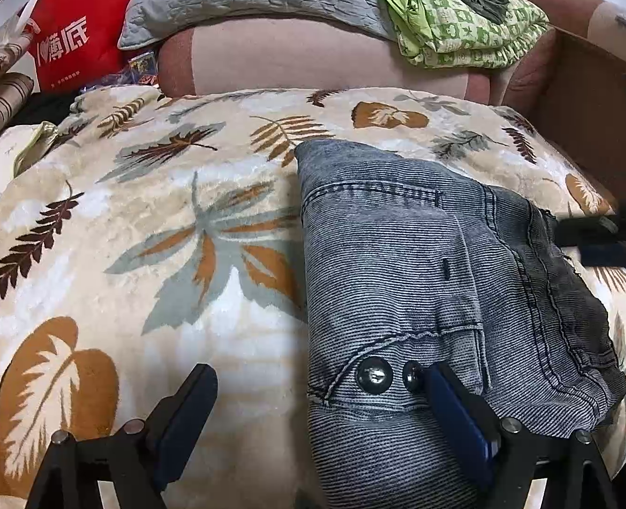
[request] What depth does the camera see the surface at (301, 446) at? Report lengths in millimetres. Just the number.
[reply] 106
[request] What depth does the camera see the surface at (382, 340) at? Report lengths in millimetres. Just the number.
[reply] 103
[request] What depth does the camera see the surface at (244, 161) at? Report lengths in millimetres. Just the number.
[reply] 269
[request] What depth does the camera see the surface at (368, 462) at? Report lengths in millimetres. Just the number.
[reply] 75
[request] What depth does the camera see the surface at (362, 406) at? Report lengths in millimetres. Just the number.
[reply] 91
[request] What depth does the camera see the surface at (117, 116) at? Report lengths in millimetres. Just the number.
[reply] 372
